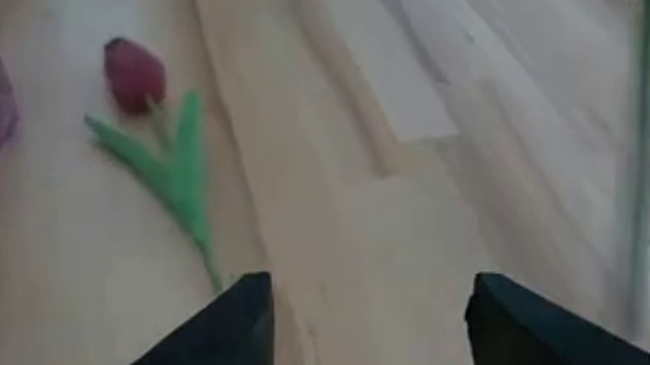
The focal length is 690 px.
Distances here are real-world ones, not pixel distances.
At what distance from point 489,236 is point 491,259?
0.053ft

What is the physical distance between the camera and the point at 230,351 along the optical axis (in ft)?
0.248

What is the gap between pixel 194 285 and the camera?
31.7 cm

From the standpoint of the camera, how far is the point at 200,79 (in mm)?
431

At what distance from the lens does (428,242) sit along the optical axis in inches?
13.66

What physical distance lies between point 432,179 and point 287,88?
0.112 m

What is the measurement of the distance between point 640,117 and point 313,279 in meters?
0.244

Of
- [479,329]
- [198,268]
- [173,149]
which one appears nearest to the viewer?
[479,329]

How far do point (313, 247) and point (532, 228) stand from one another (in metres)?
0.116

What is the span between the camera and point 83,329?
29.5cm

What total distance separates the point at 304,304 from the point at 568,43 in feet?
0.995

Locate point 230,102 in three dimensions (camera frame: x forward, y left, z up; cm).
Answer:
(41.6, 5.7, 4.8)

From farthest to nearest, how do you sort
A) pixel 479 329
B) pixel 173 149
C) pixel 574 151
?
pixel 574 151
pixel 173 149
pixel 479 329

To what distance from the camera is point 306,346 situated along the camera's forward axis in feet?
0.978

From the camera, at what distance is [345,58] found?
460 mm

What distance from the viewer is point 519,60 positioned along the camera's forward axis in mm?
477

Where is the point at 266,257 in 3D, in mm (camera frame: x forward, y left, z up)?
(332, 28, -36)

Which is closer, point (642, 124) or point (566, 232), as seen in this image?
point (566, 232)

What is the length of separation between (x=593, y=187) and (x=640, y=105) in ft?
0.299

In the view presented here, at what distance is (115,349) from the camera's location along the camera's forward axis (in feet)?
0.950

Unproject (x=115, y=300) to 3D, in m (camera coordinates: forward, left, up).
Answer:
(0.307, 0.094, -0.053)

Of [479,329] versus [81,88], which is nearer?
[479,329]
